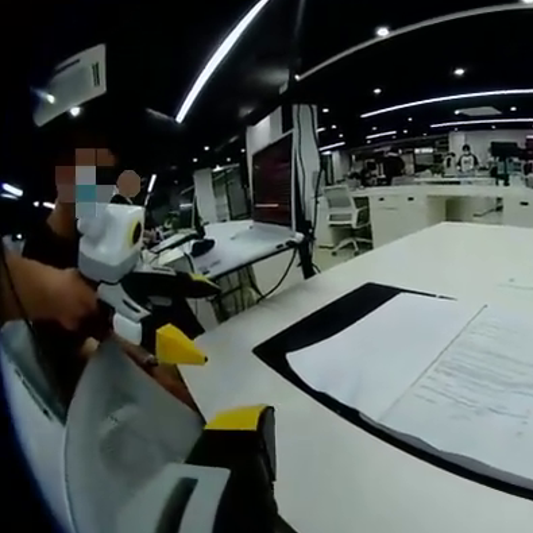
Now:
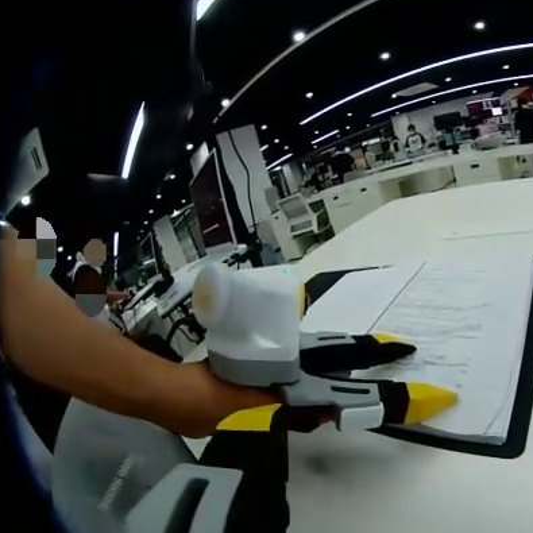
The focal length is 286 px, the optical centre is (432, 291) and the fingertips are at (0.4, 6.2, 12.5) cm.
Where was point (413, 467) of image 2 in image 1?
[465, 499]
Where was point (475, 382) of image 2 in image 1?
out of view
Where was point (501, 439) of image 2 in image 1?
out of view
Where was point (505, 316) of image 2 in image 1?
out of view
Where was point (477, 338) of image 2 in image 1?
out of view
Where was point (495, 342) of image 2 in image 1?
out of view
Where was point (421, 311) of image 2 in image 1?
[483, 356]
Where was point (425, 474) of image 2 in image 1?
[476, 506]
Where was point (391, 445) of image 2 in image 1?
[443, 476]
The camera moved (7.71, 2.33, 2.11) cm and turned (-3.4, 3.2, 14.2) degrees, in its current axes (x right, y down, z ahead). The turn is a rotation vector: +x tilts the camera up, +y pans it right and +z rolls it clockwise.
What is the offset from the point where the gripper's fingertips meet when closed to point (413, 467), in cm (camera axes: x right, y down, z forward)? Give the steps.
In image 1: (465, 499)
Lens distortion: too large to triangulate
Estimated depth ~ 18.4 cm
Right of the camera ~ -1.4 cm
Down from the camera ~ 13.2 cm
From the fingertips = (right, down, depth) - fingertips = (-1.4, 13.2, 18.4) - (0.4, 6.2, 12.5) = (-1.8, 7.0, 5.9) cm
Between the fingers? no
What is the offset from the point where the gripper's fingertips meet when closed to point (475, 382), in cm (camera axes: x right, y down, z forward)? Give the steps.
In image 1: out of view, so can't triangulate
Estimated depth ~ 22.9 cm
Right of the camera ~ 3.6 cm
Down from the camera ~ 7.6 cm
From the fingertips = (right, down, depth) - fingertips = (3.6, 7.6, 22.9) - (0.4, 6.2, 12.5) = (3.2, 1.4, 10.4) cm
Between the fingers? no
